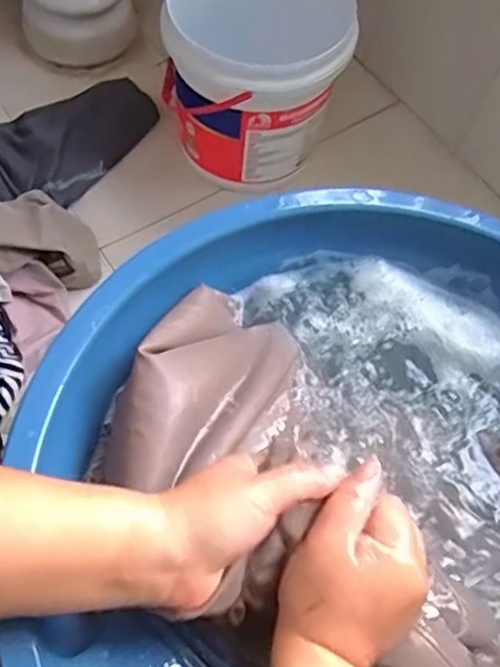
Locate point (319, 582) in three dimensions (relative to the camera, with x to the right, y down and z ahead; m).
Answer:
(0.035, 0.127, 0.334)

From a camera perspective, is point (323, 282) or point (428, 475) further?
point (323, 282)

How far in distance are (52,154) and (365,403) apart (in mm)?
709

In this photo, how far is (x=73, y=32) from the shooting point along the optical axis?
3.571 ft

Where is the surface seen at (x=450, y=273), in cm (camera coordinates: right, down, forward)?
(16.7, -5.0, 54.6)

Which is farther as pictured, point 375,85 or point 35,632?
point 375,85

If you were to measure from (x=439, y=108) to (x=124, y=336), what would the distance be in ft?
2.749

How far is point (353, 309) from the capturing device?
0.533 m

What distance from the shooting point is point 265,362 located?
0.474 metres

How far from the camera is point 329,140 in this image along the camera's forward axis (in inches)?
42.96

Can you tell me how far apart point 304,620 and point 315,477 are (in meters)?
0.072

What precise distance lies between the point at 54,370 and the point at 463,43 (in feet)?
2.837

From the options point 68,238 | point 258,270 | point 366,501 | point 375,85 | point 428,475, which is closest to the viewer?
point 366,501

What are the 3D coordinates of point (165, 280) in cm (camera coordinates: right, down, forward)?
(-6.4, -4.0, 48.1)

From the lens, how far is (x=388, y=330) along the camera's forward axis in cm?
52.7

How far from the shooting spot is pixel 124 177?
1.035 m

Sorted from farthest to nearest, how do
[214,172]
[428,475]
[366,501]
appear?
1. [214,172]
2. [428,475]
3. [366,501]

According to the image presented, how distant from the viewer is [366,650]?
0.331 meters

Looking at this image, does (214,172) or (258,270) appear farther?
(214,172)

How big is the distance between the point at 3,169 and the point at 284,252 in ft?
2.118

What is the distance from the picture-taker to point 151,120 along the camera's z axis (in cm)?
108.3

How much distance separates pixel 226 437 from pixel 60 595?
150 millimetres

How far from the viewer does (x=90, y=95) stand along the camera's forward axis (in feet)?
3.548
